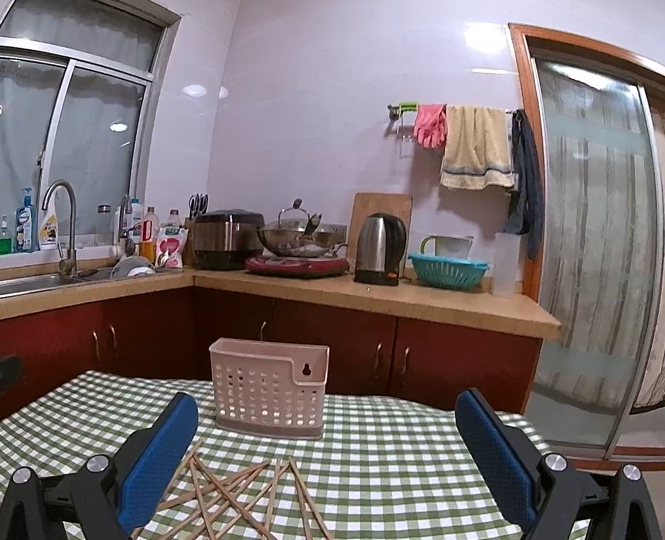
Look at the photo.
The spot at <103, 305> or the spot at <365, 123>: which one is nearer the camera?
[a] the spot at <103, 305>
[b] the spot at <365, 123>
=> a
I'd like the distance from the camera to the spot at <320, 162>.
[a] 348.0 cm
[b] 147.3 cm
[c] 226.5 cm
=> b
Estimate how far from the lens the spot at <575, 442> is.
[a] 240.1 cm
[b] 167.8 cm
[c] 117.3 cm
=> c
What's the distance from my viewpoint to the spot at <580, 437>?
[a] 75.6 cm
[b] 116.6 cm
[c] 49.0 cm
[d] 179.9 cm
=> b
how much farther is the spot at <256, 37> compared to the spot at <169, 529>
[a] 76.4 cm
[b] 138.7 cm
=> b
